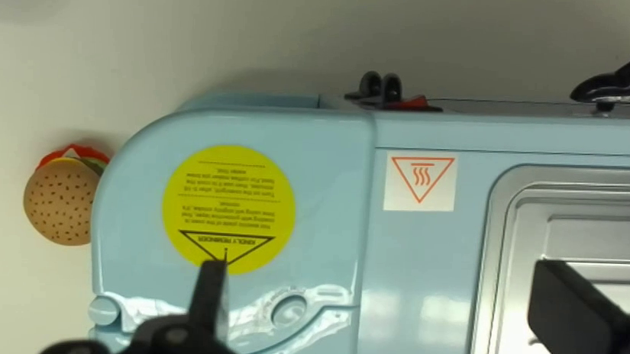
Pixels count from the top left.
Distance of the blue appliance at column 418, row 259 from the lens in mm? 290
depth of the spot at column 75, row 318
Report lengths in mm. 488
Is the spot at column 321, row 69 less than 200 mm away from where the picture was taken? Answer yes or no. no
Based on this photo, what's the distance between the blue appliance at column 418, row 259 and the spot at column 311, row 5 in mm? 248
